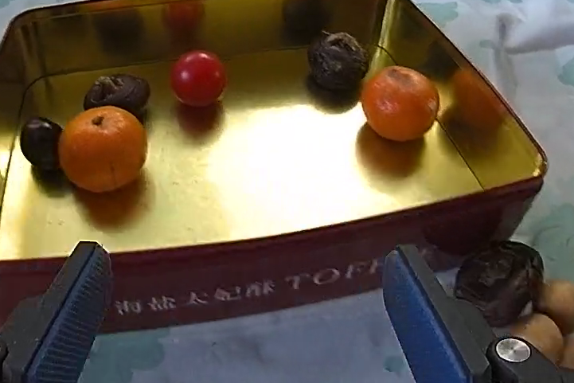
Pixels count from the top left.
Of the orange citrus fruit at x=103, y=140 and the red fruit at x=201, y=80, the lower depth value goes to the orange citrus fruit.
The real width of the orange citrus fruit at x=103, y=140 is roughly 4 centimetres.
Measured in 3D, the distance from the wrinkled dark fruit at x=501, y=277 to the orange citrus fruit at x=103, y=140 is 17 centimetres.
The z-distance from the camera to the wrinkled dark fruit at x=501, y=277 is 16 centimetres.
The red fruit at x=201, y=80 measures 3 centimetres across.
